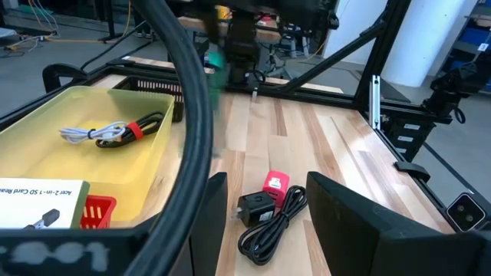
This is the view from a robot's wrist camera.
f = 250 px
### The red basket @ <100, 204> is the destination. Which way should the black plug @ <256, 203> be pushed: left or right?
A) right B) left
B

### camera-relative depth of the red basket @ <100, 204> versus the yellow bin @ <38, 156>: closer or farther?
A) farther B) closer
B

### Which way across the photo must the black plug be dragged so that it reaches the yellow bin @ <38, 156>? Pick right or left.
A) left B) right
A

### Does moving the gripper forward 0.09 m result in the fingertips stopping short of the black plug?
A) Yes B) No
A

